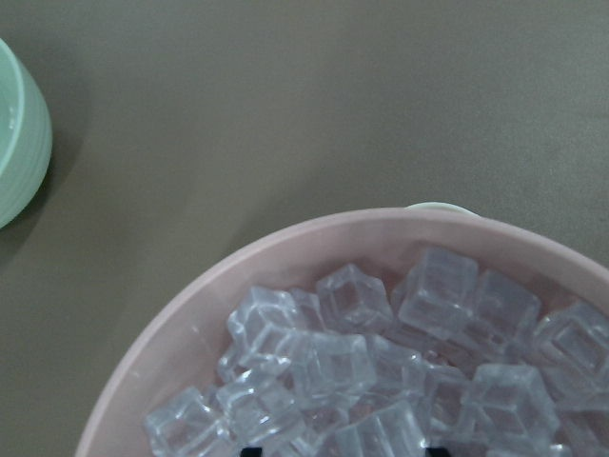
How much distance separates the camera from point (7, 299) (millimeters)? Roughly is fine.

Approx. 264 millimeters.

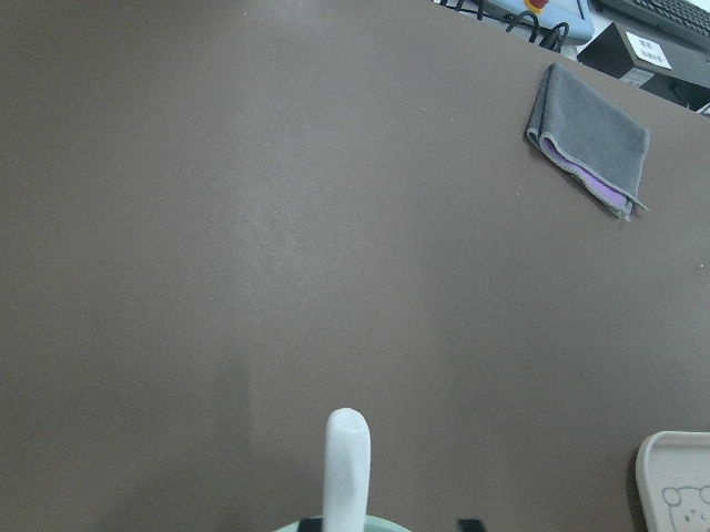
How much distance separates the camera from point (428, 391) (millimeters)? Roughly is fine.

Approx. 304 millimeters.

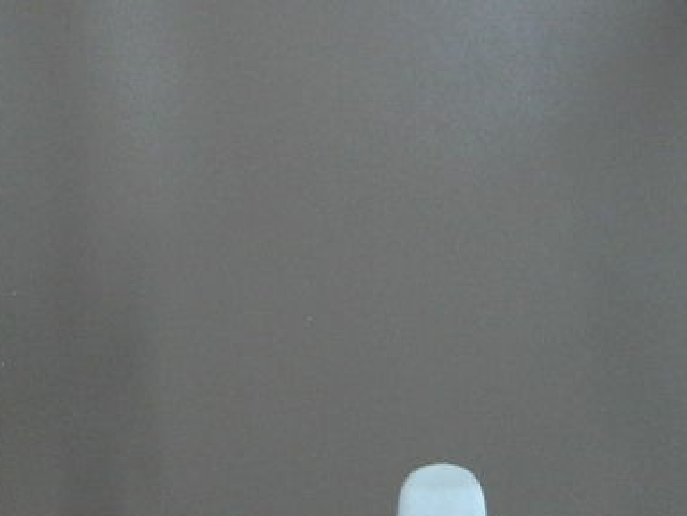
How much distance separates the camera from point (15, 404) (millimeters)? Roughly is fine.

Approx. 273 millimeters.

